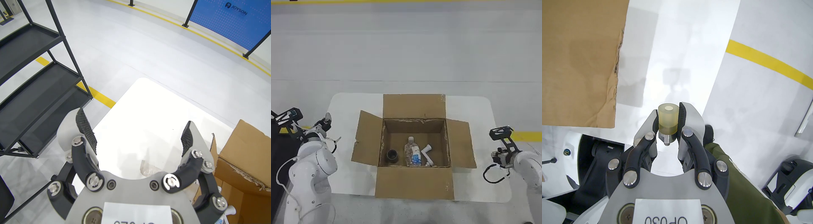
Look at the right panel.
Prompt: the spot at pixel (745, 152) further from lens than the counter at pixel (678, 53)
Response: yep

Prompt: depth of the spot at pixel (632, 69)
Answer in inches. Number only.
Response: 10

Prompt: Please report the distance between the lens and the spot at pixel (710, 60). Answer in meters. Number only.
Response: 0.26

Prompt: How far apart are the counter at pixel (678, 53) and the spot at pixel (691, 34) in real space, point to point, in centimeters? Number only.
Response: 6

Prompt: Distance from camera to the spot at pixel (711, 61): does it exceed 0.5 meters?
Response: nope

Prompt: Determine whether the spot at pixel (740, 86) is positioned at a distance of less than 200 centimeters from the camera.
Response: yep

